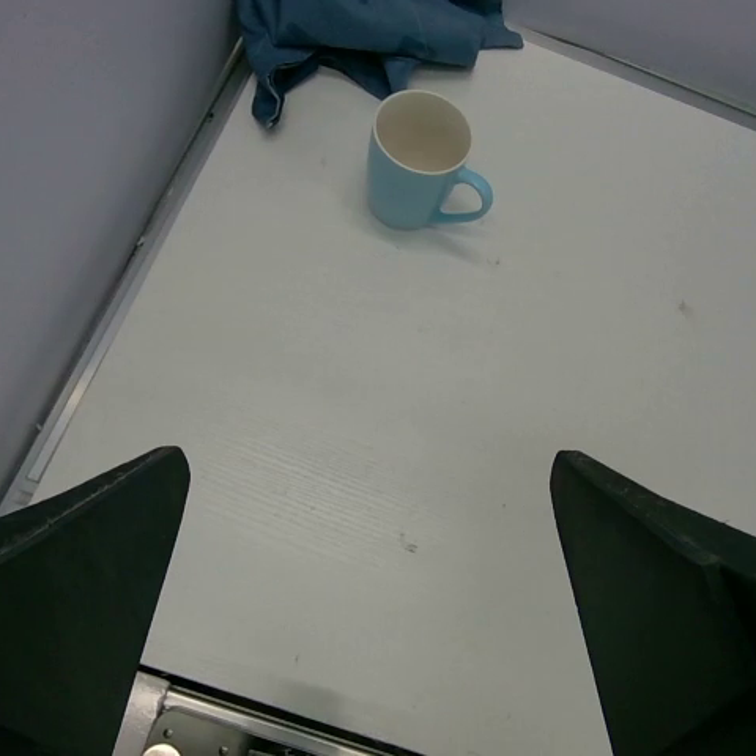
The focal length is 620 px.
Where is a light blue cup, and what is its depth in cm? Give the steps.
Location: (421, 140)
Endpoints: (416, 90), (434, 223)
Size in pixels = √((434 − 416)² + (223 − 90)²) = 134 px
True size ≈ 11.1 cm
Depth = focal length × true size / size in pixels = 620 × 11.1 / 134 = 51.4 cm
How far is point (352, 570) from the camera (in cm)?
47.5
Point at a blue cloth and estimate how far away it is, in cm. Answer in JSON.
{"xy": [372, 40], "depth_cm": 57.8}
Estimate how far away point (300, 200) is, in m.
0.566
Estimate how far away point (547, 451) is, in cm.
52.6
